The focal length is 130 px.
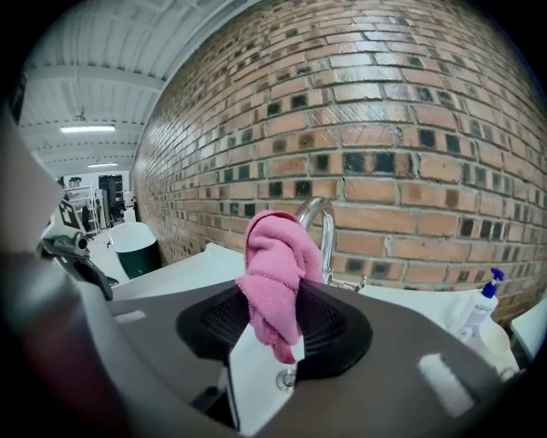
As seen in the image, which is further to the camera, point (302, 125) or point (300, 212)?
point (302, 125)

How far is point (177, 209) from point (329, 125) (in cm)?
94.5

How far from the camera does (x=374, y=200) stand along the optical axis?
23.7cm

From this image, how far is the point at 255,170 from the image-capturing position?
1.237 feet

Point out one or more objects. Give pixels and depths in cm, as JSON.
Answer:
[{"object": "cloth", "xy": [273, 269], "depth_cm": 8.6}, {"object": "curved faucet", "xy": [325, 224], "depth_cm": 22.0}]

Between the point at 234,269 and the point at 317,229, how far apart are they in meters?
0.320

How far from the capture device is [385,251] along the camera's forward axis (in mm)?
236

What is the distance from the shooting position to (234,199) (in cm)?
44.4

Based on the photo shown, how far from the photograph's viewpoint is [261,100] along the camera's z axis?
32.6 centimetres

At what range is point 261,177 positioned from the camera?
14.65 inches

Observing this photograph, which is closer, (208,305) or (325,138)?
(208,305)

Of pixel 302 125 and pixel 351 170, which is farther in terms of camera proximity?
pixel 302 125

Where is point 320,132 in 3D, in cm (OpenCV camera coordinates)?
(10.8, -20.3, 26.8)

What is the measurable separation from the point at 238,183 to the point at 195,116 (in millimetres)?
528

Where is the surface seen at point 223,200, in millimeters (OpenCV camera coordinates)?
(-198, -63, 476)

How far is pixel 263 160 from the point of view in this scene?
358 mm

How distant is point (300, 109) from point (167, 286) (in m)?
0.673

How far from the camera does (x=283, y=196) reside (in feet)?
1.137
